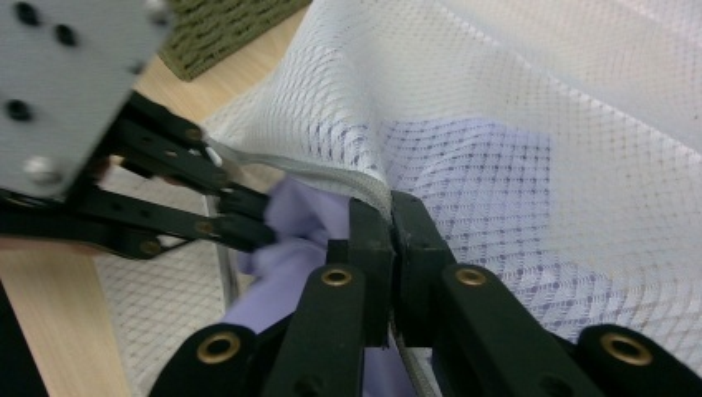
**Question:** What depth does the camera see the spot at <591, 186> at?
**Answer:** It's about 0.211 meters away.

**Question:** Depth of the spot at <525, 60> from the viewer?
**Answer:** Close to 0.256 meters.

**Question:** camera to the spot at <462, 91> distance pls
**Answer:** About 0.243 meters.

